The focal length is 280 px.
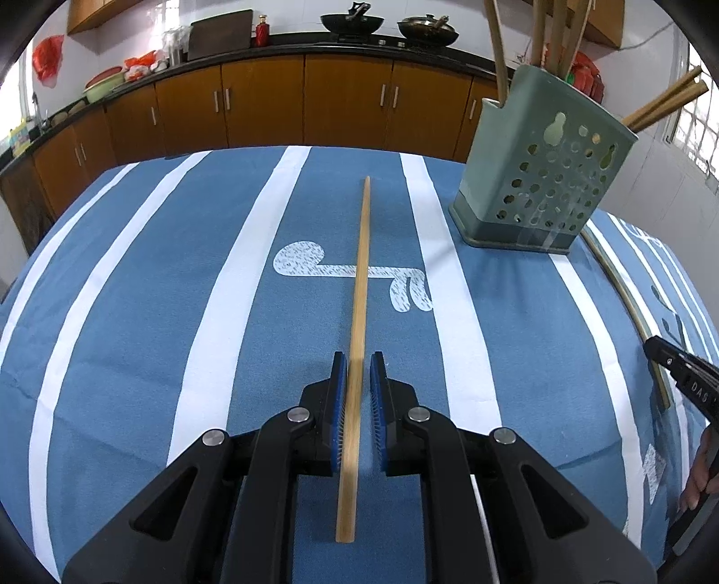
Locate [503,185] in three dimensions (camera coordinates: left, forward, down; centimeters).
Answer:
(-9.8, 16.1, -7.2)

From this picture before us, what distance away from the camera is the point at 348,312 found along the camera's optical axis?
152 mm

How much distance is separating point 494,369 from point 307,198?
0.621 ft

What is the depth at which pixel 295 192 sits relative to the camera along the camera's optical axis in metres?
0.23

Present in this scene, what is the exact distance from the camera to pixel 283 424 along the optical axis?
0.234 feet

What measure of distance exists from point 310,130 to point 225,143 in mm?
431

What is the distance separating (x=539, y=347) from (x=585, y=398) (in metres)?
0.05

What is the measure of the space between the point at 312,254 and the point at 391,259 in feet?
0.17

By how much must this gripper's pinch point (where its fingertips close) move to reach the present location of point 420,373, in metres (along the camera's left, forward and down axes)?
(-0.031, 0.001, 0.006)

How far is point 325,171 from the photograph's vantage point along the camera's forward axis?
0.834 feet

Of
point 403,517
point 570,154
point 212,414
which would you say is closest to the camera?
point 403,517

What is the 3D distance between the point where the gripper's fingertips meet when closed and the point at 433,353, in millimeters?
41

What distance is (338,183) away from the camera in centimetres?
24.1

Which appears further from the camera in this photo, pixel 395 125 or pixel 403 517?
pixel 395 125

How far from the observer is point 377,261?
0.588 feet

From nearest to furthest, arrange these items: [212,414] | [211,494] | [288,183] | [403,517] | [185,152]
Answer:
[211,494] → [403,517] → [212,414] → [288,183] → [185,152]

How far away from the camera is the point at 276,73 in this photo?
88.2 centimetres

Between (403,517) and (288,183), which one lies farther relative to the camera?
(288,183)

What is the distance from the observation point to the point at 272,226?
19.4cm

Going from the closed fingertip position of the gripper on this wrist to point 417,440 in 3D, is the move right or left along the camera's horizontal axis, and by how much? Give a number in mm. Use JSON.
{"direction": "right", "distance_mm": 17}

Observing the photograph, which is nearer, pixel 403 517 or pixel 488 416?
pixel 403 517

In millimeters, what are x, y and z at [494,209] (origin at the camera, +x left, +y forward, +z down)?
(-99, 178, -60)

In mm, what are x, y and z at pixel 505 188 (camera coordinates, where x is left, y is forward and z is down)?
(-101, 163, -71)

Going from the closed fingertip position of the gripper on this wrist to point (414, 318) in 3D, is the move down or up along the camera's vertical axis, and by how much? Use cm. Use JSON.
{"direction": "up", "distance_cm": 2.0}

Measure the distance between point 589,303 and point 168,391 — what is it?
0.996 ft

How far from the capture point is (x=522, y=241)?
202mm

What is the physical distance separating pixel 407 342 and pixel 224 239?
143 mm
